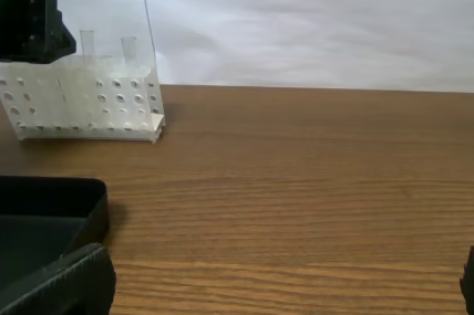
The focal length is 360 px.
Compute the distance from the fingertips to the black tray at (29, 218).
roughly 13.6 inches

